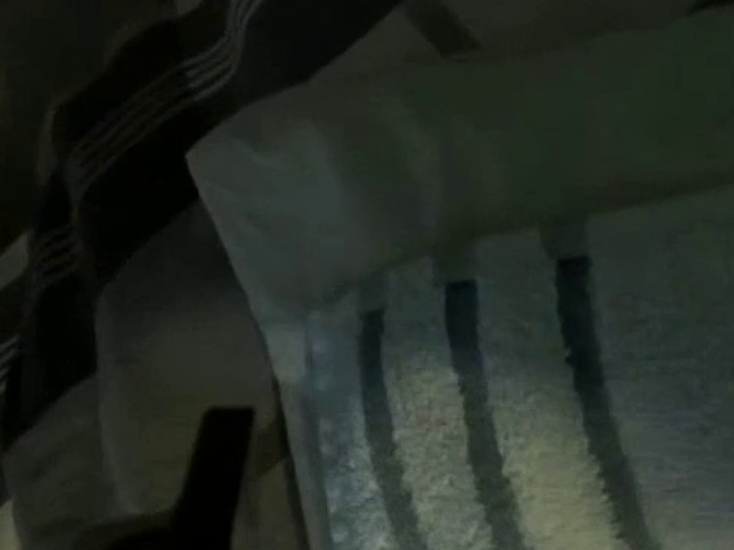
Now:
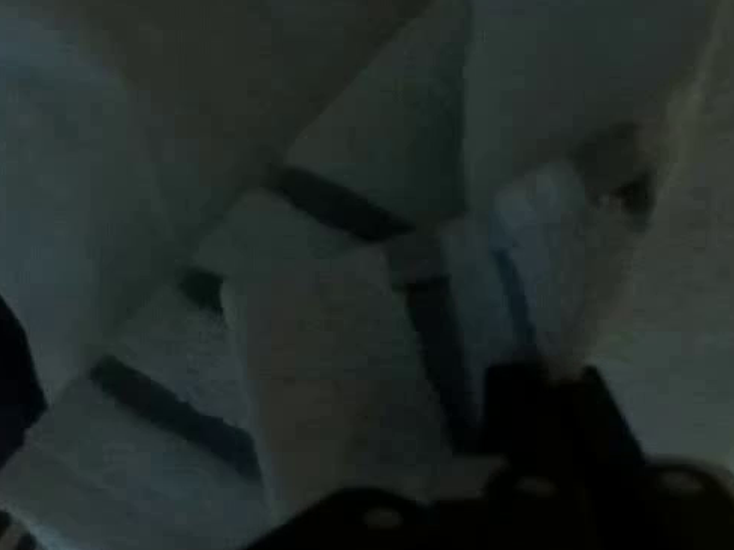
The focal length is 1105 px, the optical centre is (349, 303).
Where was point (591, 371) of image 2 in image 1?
moved
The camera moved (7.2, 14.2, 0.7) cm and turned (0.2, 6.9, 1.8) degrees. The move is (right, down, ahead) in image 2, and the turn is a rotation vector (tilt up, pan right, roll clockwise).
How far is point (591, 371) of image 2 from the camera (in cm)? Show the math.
In image 1: it moved, so can't triangulate
Depth: about 16.5 cm
